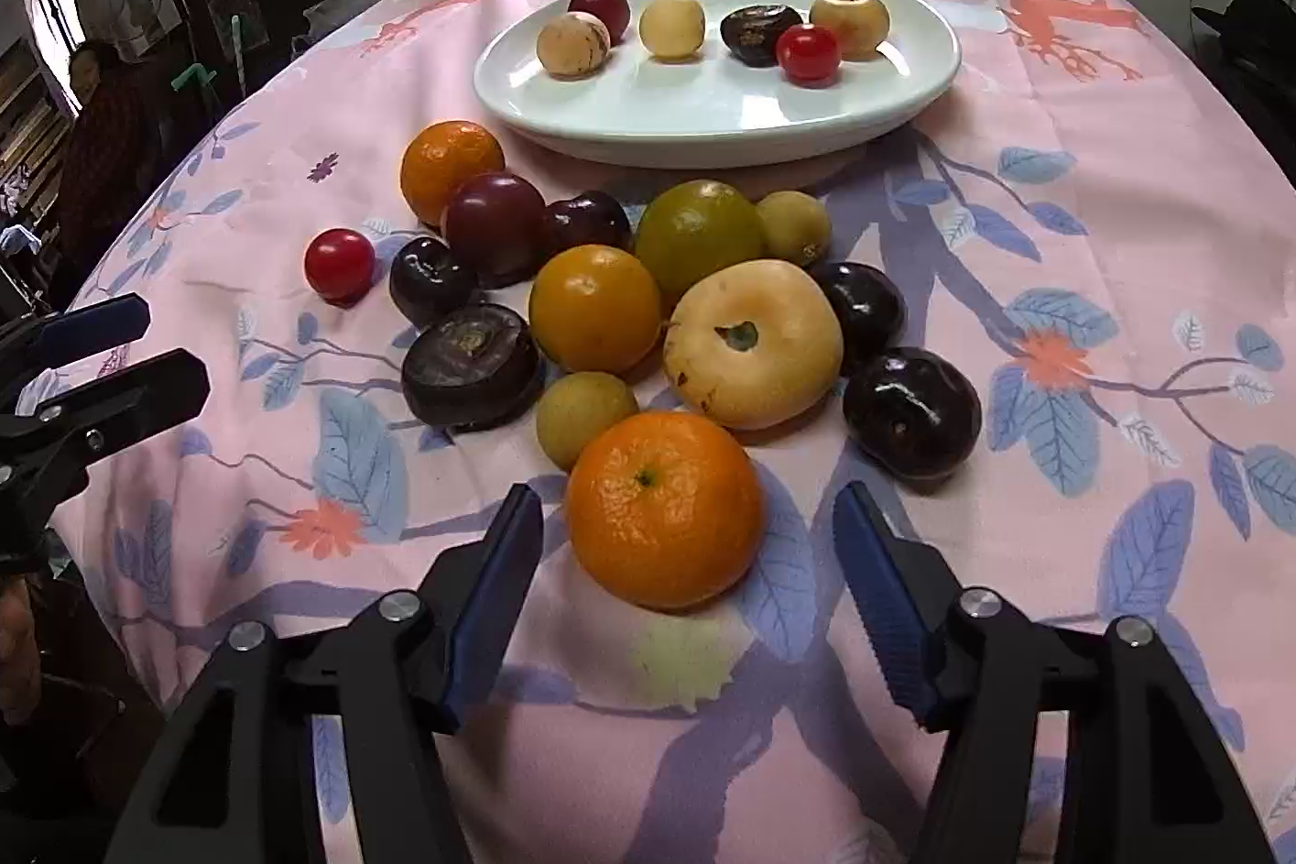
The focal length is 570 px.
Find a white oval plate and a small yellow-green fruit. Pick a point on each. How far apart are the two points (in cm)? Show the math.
White oval plate: pixel (700, 142), depth: about 18.6 cm
Small yellow-green fruit: pixel (587, 417), depth: about 13.9 cm
Offset across the image: about 9.3 cm
Depth offset = 18.6 - 13.9 = 4.7 cm
Straight-line distance = sqrt(offset across the image^2 + depth offset^2) = sqrt(9.3^2 + 4.7^2) = 10.4 cm
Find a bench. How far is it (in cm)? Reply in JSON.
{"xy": [1112, 211], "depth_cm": 18.6}
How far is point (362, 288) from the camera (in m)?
0.20
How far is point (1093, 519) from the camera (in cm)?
11.8
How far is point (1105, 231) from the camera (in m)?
0.18
